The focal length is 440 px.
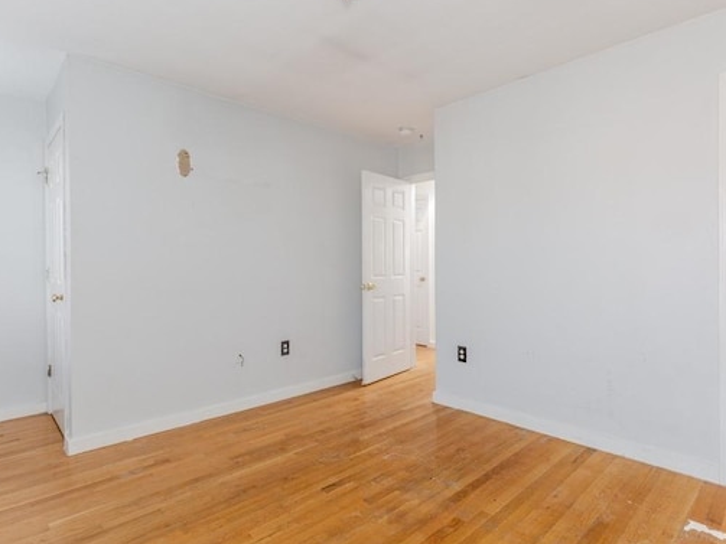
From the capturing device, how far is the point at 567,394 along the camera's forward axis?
9.21 feet

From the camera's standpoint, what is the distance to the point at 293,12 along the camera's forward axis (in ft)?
7.36

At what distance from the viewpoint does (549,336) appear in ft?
9.50

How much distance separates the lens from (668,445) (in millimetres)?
2375

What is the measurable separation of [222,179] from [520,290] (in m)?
2.37

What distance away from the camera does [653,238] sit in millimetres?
2424

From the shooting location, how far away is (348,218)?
171 inches

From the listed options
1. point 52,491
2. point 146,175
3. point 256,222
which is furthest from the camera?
point 256,222

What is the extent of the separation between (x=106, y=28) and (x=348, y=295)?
109 inches

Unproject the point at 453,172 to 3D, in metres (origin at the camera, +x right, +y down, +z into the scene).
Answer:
(0.72, -0.79, 3.43)

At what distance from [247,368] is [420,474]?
1758 mm

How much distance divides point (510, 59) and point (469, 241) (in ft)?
4.17

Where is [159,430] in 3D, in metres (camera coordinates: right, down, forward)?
(-1.39, 1.09, 3.12)

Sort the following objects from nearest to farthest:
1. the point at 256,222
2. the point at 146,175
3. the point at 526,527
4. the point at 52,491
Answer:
1. the point at 526,527
2. the point at 52,491
3. the point at 146,175
4. the point at 256,222

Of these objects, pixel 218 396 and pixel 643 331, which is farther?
pixel 218 396

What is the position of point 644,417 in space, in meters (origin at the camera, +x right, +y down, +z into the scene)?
(1.62, 0.84, 2.47)

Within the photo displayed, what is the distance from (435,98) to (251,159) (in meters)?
1.54

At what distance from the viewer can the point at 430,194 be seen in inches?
245

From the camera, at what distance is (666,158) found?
7.76ft

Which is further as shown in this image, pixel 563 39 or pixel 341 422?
pixel 341 422

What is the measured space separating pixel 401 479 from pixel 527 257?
1.65 m

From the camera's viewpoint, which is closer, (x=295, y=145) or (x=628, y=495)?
(x=628, y=495)

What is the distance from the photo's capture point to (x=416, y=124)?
13.1 ft
